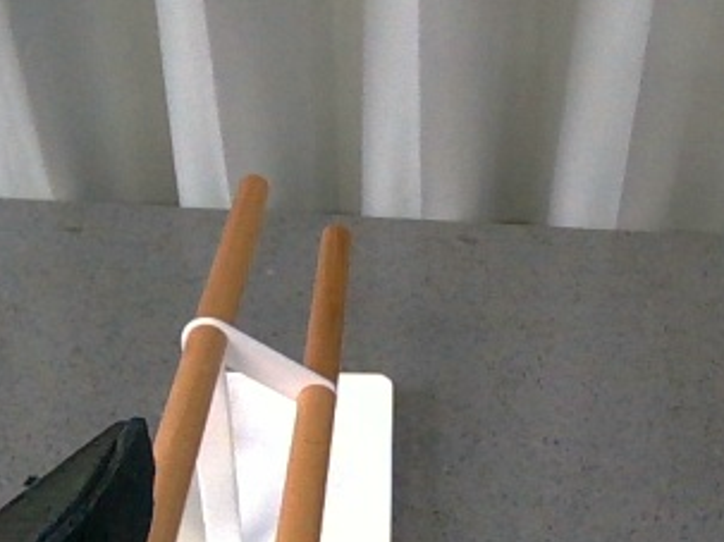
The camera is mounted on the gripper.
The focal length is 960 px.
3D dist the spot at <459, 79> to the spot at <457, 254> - 4.8 inches.
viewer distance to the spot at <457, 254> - 26.6 inches.
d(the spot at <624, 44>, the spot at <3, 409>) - 17.0 inches.
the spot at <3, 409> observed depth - 20.8 inches.
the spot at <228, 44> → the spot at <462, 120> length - 6.5 inches.
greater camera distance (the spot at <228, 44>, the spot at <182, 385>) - The spot at <228, 44>.
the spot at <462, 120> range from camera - 25.8 inches.
